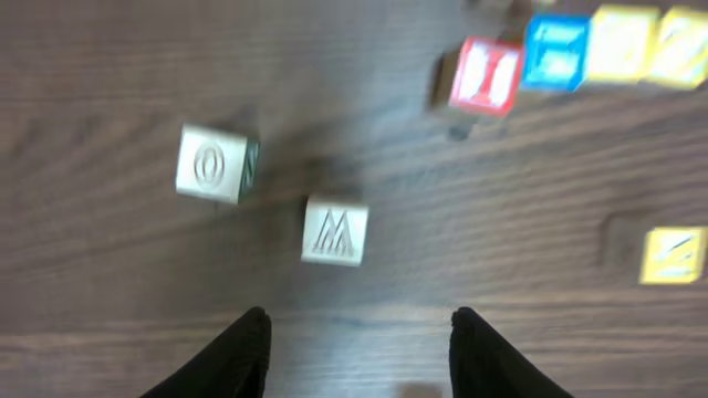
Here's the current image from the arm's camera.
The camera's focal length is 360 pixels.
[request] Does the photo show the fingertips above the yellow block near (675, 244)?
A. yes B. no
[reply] B.
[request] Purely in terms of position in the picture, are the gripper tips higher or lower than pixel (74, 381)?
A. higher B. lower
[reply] A.
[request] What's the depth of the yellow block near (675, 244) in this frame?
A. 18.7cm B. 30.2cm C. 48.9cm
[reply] A.
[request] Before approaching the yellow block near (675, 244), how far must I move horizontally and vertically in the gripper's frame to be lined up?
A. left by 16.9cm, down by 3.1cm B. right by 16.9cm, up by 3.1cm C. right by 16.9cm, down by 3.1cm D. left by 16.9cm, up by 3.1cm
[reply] C.
